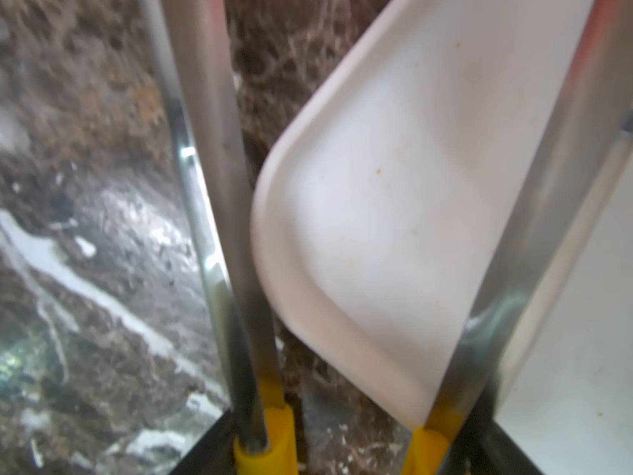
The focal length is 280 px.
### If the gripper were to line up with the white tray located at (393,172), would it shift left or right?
It's right for the white tray located at (393,172).

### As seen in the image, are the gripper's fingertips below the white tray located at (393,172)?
Yes.

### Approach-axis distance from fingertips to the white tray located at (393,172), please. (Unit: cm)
Close to 2.1 cm.

